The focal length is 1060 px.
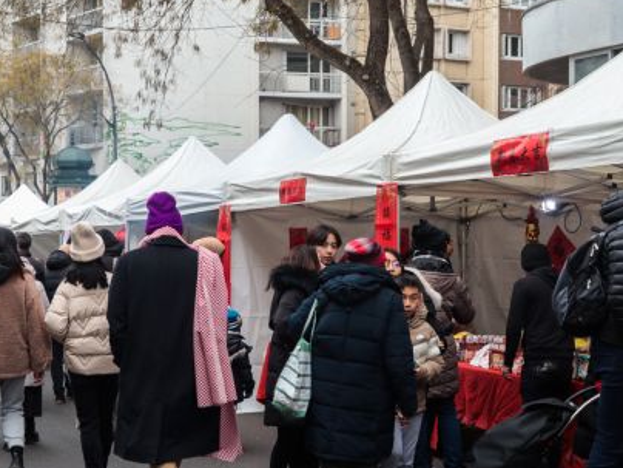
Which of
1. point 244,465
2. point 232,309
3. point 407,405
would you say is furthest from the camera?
point 232,309

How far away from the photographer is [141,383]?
6017mm

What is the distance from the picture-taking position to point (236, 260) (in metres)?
12.3

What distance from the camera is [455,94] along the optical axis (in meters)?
11.6

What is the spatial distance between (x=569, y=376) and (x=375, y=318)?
207 centimetres

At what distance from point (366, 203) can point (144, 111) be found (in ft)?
134

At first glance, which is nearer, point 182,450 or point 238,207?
point 182,450

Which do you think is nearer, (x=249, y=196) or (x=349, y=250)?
(x=349, y=250)

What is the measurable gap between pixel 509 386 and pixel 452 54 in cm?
4011

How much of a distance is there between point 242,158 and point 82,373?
741cm

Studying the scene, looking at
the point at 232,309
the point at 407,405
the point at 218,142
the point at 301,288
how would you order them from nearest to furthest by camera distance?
1. the point at 407,405
2. the point at 301,288
3. the point at 232,309
4. the point at 218,142

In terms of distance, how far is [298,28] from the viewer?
15.5 m

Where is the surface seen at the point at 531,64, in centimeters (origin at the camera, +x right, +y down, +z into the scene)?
(443, -342, 2155)

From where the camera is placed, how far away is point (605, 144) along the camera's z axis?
731 centimetres

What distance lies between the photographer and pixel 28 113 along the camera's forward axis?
41.5 metres

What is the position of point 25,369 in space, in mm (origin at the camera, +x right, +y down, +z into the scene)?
(-1938, 920, 7122)

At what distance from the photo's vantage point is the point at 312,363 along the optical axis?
19.3 ft

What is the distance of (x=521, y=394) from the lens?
7.35 meters

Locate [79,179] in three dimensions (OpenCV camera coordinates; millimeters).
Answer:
(-9722, -2260, 44175)

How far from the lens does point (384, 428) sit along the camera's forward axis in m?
5.81

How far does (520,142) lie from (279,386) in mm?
3072

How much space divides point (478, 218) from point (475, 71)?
35.3 m

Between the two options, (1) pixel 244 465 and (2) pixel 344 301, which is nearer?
(2) pixel 344 301
